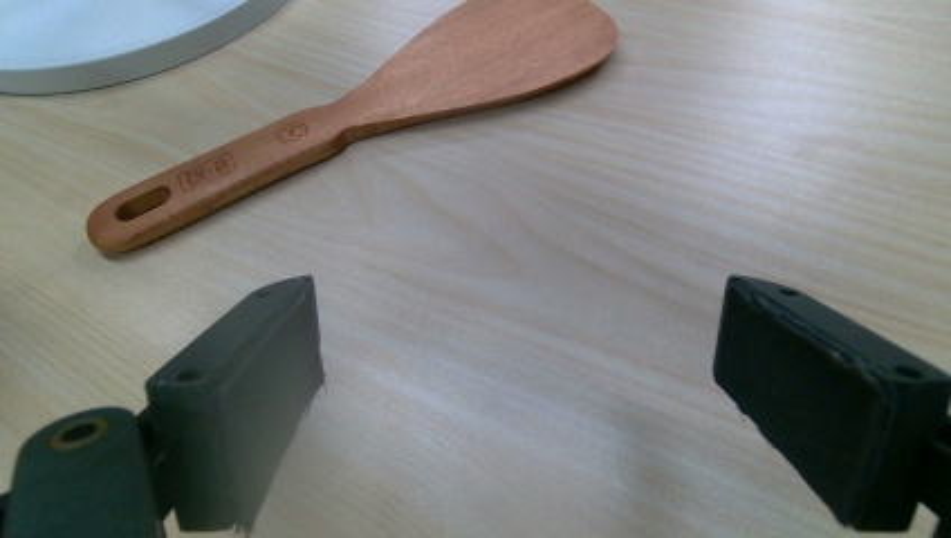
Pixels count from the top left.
Tell me which of the wooden spatula near column 503, row 50 and the brown handle near column 196, row 187 sits nearer to the lens.
Answer: the brown handle
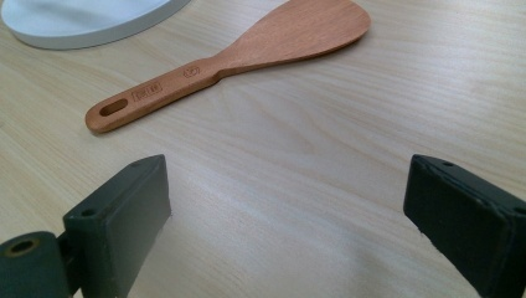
Tell me which of the handle near column 130, row 104 and the wooden spatula near column 309, row 27 sits nearer to the lens.
Answer: the handle
